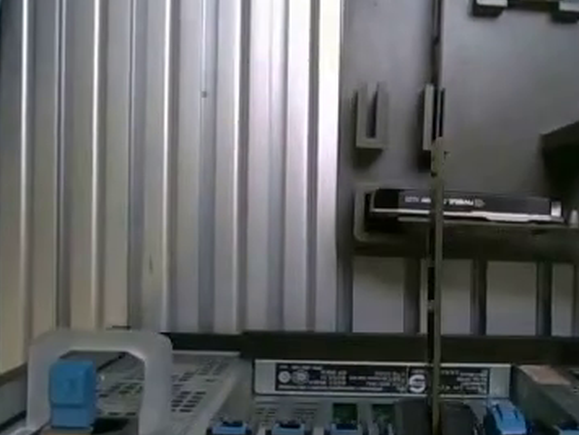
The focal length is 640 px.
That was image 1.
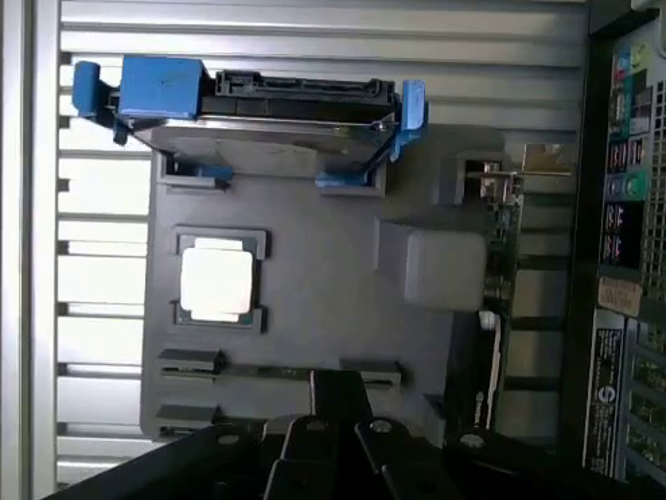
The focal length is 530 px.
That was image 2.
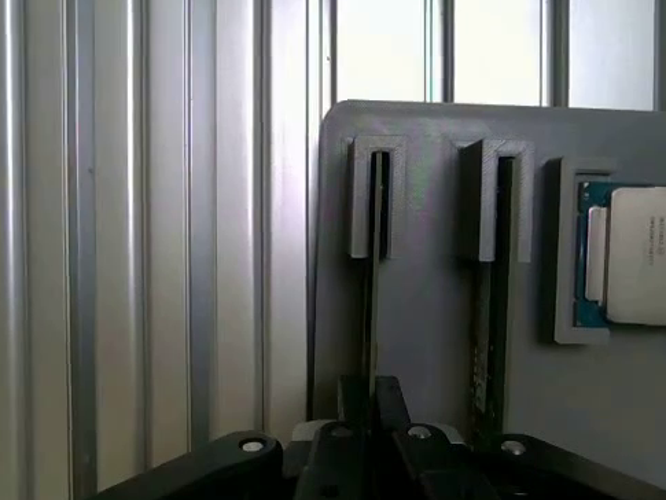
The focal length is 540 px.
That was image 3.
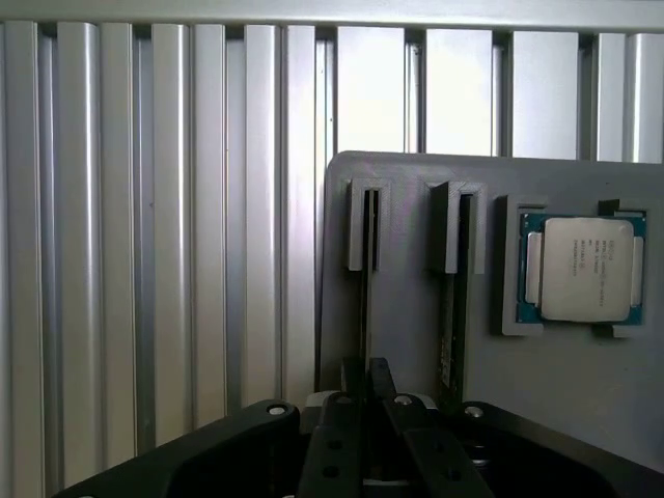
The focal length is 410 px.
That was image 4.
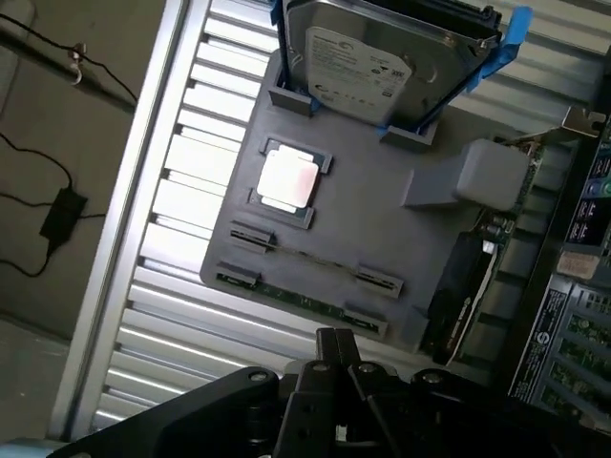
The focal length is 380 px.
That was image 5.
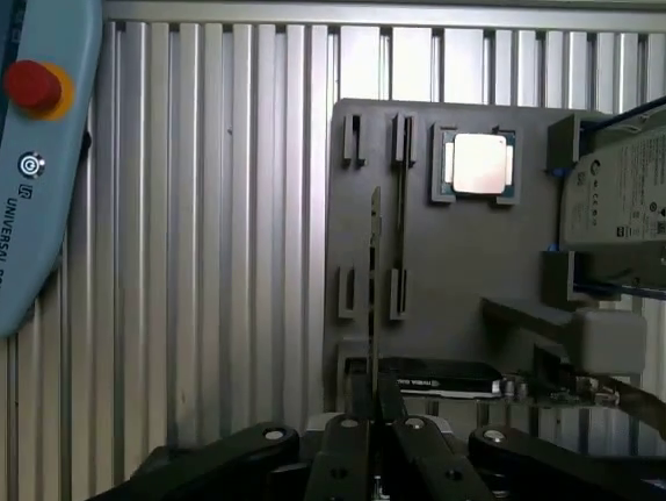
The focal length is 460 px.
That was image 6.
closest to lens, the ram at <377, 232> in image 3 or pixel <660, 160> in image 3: the ram at <377, 232> in image 3
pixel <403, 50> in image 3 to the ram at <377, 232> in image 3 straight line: 0.070 metres
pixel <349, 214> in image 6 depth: 0.340 metres
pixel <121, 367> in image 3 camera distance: 0.180 metres
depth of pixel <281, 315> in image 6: 0.344 metres
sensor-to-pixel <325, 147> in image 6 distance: 0.346 metres
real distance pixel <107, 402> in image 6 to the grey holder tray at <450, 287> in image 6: 0.271 metres
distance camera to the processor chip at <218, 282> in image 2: 0.313 metres
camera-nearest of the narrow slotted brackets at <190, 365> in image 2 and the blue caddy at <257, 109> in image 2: the blue caddy
